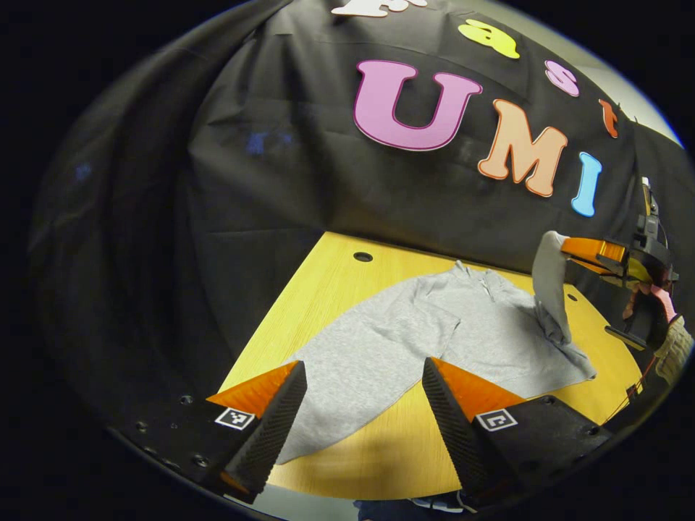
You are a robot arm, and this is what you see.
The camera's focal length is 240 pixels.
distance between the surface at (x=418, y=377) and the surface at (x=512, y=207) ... 0.623 metres
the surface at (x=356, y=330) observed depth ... 0.356 metres
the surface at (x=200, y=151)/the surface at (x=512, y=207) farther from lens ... the surface at (x=512, y=207)
